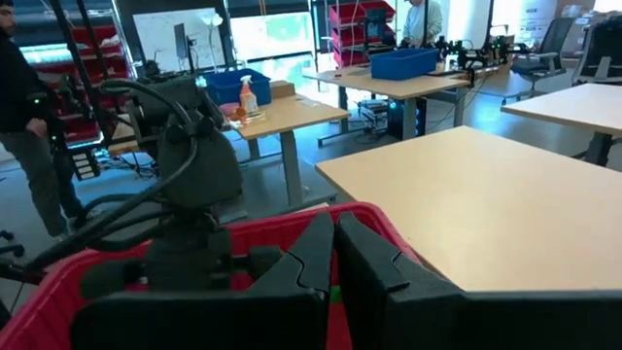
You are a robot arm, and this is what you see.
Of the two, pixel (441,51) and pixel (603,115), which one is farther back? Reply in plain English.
Probably pixel (441,51).

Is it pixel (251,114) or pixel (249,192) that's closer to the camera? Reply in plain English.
Pixel (251,114) is nearer.

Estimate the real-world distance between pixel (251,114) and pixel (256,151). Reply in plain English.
Best guess: 1.16 m.

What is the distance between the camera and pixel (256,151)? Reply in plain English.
Its depth is about 3.34 m.

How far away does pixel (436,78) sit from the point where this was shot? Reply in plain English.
Depth: 2.90 m.

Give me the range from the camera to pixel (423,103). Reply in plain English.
The depth is 3.11 m.

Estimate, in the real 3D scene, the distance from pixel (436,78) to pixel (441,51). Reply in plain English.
I get 0.61 m.

